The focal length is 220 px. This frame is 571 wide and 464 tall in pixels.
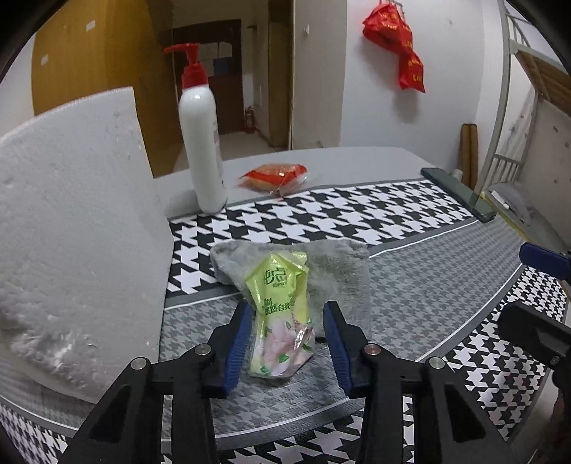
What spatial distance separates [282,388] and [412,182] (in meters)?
0.362

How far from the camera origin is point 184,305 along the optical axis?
0.158 metres

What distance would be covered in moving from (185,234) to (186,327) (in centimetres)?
11.3

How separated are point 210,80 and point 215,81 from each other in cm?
8.2

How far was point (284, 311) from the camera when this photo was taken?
113mm

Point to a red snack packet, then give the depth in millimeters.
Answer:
(274, 175), 279 millimeters

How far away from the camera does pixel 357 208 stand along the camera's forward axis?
0.854 ft

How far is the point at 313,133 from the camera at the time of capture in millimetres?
1539

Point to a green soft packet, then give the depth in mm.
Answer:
[280, 316], 111 mm

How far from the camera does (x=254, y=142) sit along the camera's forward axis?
115.18 inches

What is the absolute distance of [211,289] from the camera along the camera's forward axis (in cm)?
17.1

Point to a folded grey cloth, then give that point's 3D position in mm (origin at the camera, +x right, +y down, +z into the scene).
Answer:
[336,273], at (36, 29, 153)

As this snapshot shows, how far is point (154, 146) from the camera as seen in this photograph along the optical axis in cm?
163.3

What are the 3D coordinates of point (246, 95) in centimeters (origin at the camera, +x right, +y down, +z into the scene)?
(-62.4, -221.8, 307.1)

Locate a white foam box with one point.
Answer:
[68,229]

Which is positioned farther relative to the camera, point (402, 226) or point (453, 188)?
point (453, 188)

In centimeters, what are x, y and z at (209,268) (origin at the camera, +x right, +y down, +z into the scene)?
(-6.8, 3.2, 18.9)

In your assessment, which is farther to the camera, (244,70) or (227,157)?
(244,70)

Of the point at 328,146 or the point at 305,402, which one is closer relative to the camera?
the point at 305,402

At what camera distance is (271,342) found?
0.106 m

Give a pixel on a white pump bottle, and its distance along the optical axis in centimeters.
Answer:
(202,150), 20.5 centimeters

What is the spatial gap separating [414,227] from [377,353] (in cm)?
20.8
